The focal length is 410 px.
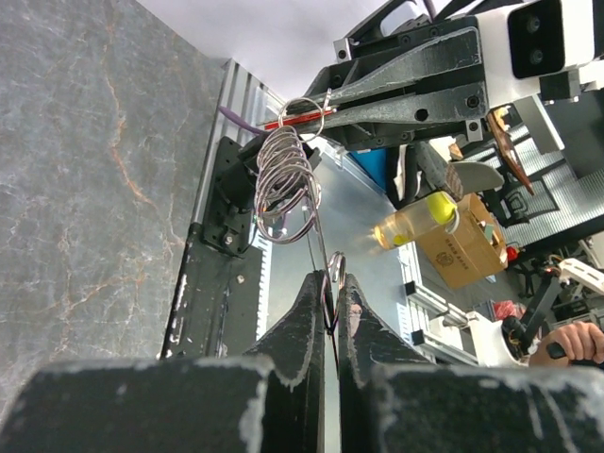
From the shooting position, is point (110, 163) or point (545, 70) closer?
point (545, 70)

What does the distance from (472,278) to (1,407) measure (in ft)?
10.121

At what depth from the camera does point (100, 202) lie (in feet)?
1.503

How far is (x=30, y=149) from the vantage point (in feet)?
1.408

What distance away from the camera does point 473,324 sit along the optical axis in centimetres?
97.5

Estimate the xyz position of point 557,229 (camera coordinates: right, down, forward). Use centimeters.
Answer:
(243.1, 3.1, 365.8)

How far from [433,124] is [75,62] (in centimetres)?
46.2

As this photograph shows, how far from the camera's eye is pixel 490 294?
3.580m

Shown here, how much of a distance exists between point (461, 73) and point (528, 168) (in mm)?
4188

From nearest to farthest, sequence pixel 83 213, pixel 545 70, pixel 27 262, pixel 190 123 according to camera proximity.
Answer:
pixel 545 70 → pixel 27 262 → pixel 83 213 → pixel 190 123

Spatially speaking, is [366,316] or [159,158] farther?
[159,158]

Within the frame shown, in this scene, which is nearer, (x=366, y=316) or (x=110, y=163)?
(x=366, y=316)

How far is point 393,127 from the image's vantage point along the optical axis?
26.7cm

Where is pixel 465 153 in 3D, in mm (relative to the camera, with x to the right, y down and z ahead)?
(1677, -748, 4027)

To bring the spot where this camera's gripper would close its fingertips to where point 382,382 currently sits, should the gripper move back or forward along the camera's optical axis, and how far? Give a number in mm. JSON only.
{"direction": "back", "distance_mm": 116}

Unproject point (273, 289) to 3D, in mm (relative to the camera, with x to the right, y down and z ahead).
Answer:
(-39, 89, 587)

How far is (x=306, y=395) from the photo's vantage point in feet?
0.148

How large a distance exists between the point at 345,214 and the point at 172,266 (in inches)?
16.58

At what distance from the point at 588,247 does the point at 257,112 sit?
432.2 centimetres

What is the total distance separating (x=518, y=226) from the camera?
3.836m

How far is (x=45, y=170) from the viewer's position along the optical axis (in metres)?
0.431

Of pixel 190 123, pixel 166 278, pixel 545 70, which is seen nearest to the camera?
pixel 545 70

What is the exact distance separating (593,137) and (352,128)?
167.80 inches

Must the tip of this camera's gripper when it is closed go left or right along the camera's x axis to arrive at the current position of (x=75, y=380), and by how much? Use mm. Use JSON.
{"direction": "left", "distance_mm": 29}

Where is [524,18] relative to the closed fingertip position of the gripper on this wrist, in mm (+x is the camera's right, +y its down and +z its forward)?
(119, -142, 79)

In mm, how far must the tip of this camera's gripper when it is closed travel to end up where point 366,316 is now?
51

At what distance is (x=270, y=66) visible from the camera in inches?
31.08
